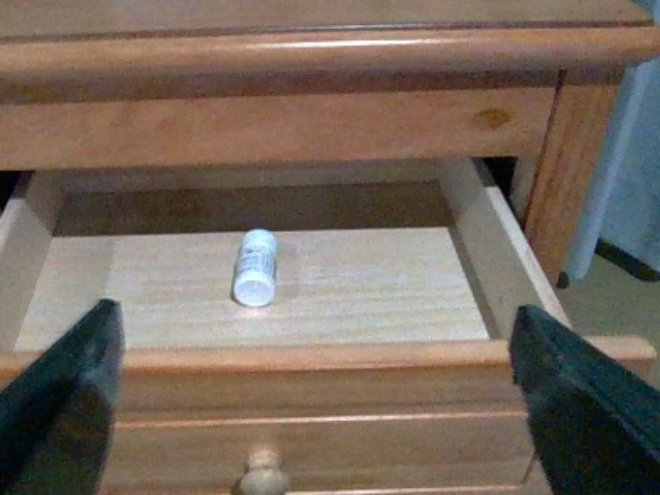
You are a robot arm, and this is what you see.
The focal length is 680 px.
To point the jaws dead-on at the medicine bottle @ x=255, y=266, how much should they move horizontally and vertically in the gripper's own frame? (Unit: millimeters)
left: 4 / down: 222

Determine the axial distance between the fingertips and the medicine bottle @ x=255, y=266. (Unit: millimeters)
314

